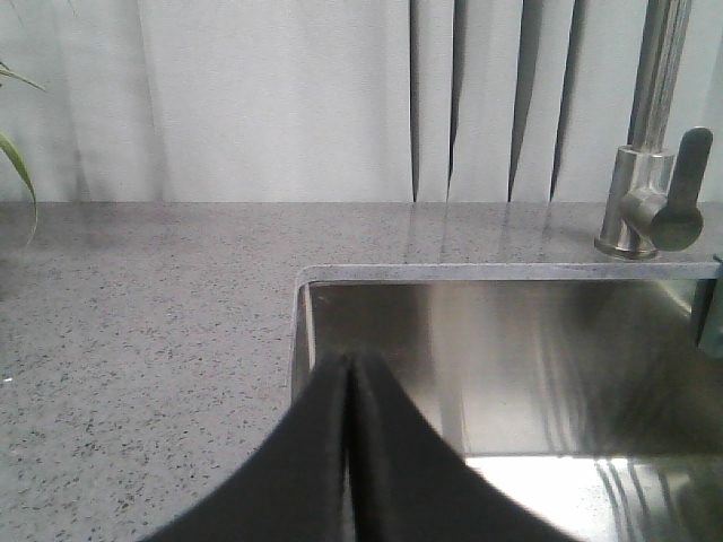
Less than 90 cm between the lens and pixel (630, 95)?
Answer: yes
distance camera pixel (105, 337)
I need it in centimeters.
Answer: about 36.1 cm
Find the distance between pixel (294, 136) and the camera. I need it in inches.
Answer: about 24.5 in
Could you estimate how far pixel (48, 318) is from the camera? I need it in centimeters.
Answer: about 38.0 cm
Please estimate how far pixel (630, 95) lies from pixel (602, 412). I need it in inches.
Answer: about 13.2 in
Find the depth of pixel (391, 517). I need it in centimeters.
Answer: about 6.0 cm
